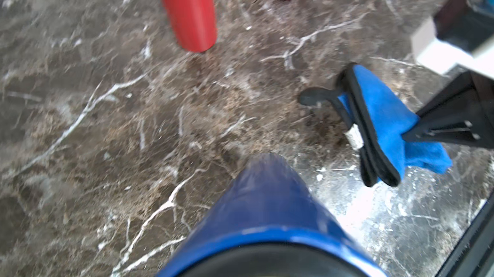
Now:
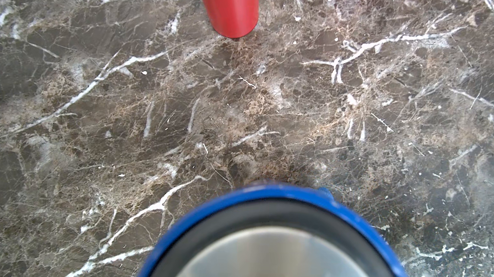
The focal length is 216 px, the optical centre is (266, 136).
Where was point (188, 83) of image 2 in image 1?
[171, 96]
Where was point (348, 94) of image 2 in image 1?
[300, 76]
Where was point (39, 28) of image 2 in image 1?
[15, 78]
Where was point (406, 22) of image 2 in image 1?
[328, 16]
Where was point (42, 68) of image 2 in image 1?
[26, 113]
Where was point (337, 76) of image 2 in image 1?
[289, 65]
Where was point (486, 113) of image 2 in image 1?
[397, 68]
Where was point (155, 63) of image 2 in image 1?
[136, 85]
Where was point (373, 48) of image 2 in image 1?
[310, 39]
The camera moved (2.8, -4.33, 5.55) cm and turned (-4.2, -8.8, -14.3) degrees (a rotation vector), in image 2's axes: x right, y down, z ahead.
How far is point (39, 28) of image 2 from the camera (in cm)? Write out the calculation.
Match in image 1: (15, 78)
Lens distortion: small, but non-square pixels can throw off triangulation
Depth ≈ 27.3 cm
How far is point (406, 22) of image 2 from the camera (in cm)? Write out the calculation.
Match in image 1: (328, 16)
Lens distortion: small, but non-square pixels can throw off triangulation
Depth ≈ 28.8 cm
